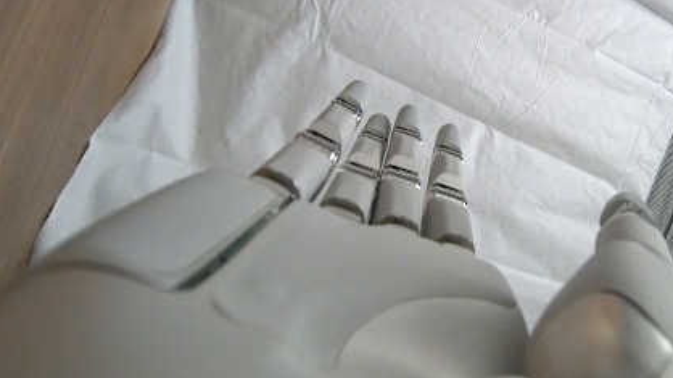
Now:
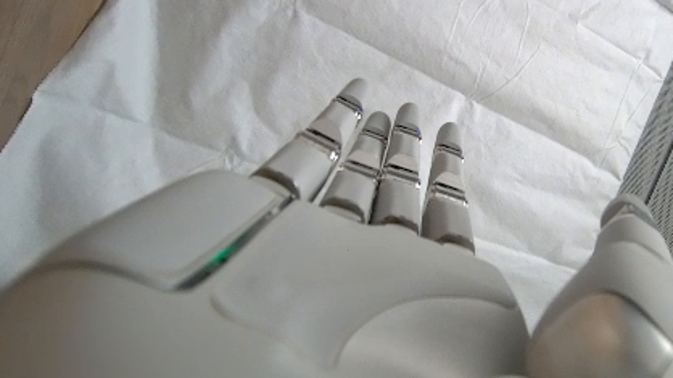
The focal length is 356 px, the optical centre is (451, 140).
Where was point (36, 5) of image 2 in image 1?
[97, 60]
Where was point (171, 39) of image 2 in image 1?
[210, 81]
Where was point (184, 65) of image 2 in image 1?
[222, 104]
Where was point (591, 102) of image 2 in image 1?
[611, 126]
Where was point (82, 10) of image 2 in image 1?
[134, 59]
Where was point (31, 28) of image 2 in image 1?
[92, 80]
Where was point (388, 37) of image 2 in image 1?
[411, 71]
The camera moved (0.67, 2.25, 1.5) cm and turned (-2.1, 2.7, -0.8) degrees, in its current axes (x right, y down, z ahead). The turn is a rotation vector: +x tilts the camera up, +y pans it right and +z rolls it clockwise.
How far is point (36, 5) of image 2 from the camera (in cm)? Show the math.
In image 1: (97, 60)
Lens distortion: small, but non-square pixels can throw off triangulation
Depth ≈ 35.3 cm
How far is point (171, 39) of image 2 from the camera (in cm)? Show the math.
In image 1: (210, 81)
Lens distortion: small, but non-square pixels can throw off triangulation
Depth ≈ 47.4 cm
